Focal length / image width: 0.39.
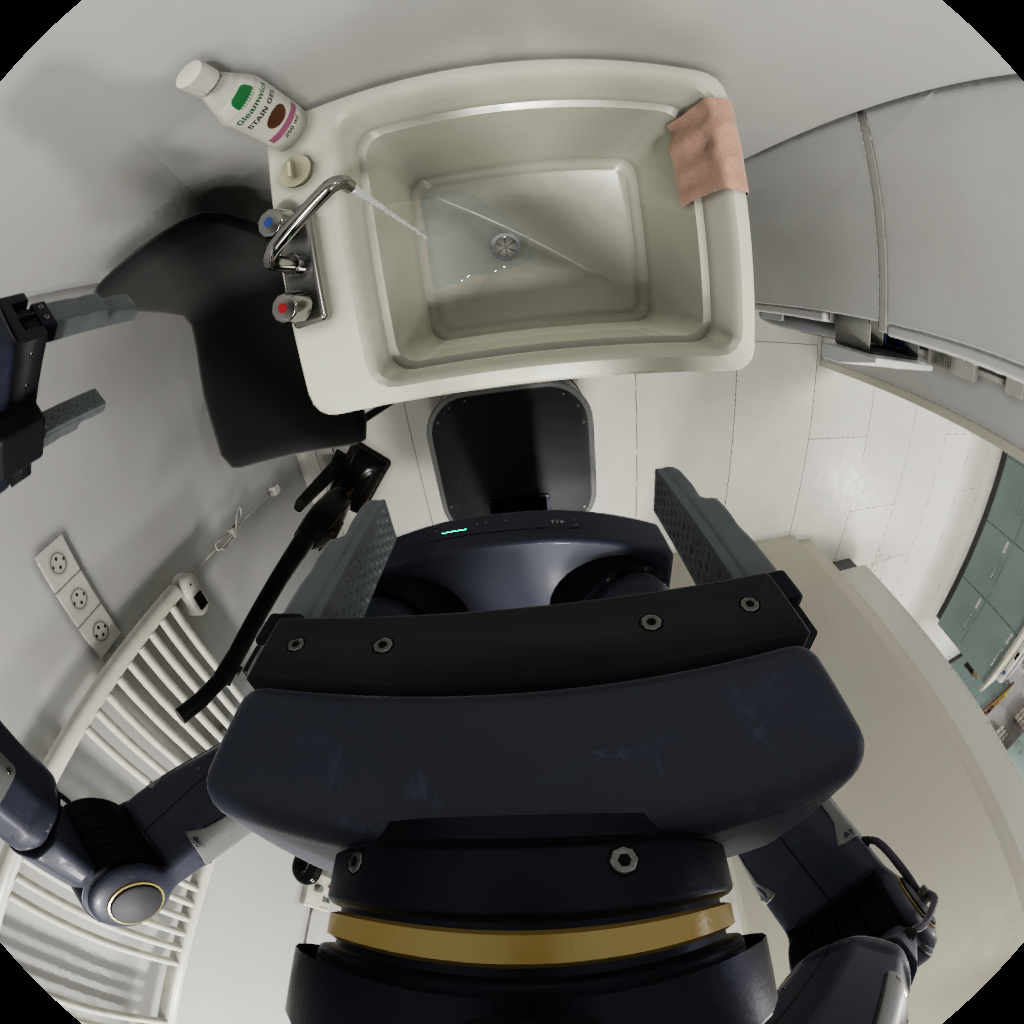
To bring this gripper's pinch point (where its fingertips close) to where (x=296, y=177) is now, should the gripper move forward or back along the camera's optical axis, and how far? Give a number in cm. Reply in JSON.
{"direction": "forward", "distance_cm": 15.7}

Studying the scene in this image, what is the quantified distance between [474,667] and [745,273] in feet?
1.835

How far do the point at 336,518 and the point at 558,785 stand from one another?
1218 mm

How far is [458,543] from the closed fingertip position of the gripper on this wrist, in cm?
35.6

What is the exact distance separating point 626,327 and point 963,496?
2947 mm

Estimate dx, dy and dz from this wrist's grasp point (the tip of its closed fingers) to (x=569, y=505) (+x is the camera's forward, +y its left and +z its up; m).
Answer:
(1.066, -0.173, 0.017)

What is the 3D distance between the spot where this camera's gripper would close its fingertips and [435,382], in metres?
0.364

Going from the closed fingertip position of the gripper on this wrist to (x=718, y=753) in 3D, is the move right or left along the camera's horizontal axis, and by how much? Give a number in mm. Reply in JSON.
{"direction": "right", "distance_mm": 25}

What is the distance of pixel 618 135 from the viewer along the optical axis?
1.445 feet

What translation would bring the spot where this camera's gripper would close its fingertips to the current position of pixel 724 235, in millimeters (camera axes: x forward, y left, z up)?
(228, -276, 361)

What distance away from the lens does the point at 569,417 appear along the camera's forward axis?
1.094m

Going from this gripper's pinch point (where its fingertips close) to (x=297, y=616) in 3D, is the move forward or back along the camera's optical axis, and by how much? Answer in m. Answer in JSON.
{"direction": "back", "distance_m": 0.068}

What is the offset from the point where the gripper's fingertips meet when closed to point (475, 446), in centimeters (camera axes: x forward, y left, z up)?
(97.4, 10.8, 18.4)

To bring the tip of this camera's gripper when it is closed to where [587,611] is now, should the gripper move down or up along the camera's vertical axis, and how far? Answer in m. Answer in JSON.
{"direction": "down", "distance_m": 0.022}

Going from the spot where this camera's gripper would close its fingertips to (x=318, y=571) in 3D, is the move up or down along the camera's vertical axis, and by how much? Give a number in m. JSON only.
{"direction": "down", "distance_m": 0.022}

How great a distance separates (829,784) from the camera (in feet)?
0.117

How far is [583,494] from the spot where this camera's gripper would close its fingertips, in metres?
1.070

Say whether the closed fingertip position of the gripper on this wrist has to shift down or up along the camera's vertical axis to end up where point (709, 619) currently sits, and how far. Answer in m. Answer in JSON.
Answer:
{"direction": "down", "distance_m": 0.023}

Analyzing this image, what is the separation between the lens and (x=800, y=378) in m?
1.233

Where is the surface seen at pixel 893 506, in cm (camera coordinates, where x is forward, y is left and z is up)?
(150.5, -208.7, 3.0)
